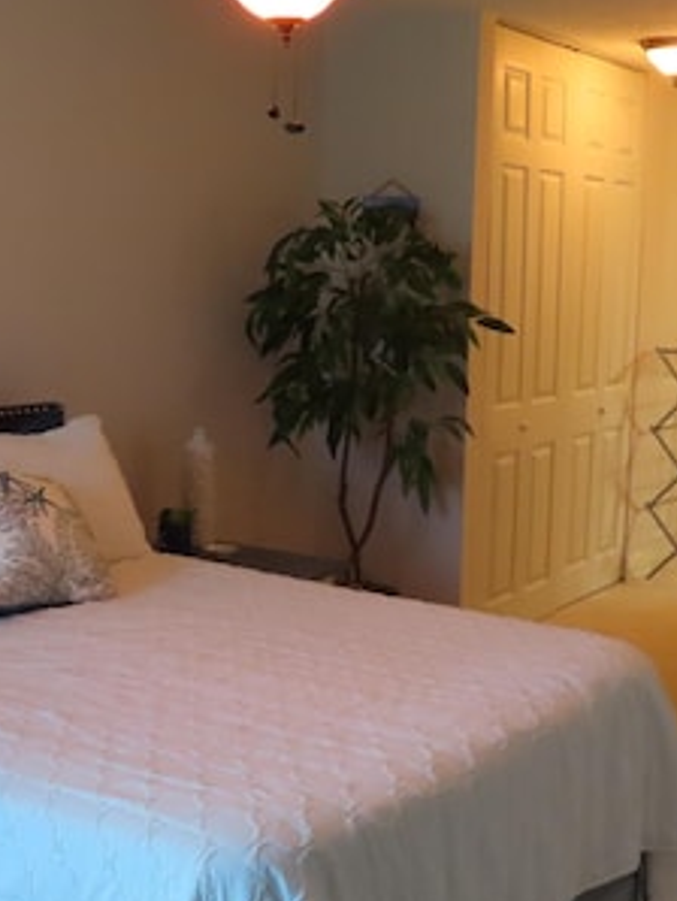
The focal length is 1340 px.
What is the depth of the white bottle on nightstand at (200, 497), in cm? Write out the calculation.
Edges: (199, 427), (204, 552)
Physical size ≈ 38.6 cm
Apparent size = √((204 − 199)² + (552 − 427)²) = 125 px
Depth = focal length × physical size / apparent size = 1340 × 38.6 / 125 = 413.8 cm
